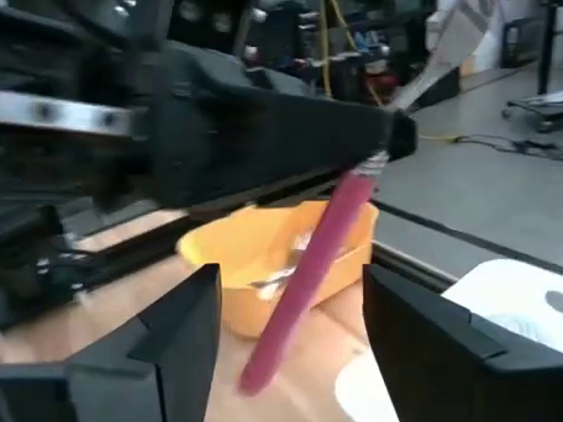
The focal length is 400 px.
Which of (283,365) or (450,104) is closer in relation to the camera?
(283,365)

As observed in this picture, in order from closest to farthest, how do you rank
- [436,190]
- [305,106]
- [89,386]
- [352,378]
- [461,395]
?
[89,386], [461,395], [305,106], [352,378], [436,190]

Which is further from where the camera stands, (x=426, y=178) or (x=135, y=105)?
(x=426, y=178)

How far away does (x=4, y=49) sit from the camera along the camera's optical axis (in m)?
0.111

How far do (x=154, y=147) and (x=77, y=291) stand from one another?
1.495 feet

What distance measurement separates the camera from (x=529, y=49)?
4.910 m

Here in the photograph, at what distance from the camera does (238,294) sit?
367 millimetres

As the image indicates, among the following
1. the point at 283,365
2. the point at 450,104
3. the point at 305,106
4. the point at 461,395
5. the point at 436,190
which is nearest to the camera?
the point at 461,395

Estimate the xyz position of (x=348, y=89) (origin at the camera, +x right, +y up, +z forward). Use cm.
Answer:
(57.1, 104.6, 349.6)

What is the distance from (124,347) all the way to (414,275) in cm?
41.8

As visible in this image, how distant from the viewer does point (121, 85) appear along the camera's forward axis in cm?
13.1

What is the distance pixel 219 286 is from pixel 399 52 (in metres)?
4.773

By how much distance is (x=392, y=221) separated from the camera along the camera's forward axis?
88.51 inches

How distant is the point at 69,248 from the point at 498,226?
79.55 inches

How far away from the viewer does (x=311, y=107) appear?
0.114 metres

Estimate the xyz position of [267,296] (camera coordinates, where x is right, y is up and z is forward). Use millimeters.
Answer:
(-14, -82, 384)

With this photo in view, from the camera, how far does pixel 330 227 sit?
0.403ft

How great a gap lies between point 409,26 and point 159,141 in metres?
5.575

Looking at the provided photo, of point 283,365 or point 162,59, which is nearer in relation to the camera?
point 162,59

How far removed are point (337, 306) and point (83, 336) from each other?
293mm

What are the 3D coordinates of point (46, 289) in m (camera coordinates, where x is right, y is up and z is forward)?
(-0.307, -0.102, 0.503)

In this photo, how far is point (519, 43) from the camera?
16.259ft

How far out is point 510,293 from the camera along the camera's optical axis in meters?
0.330
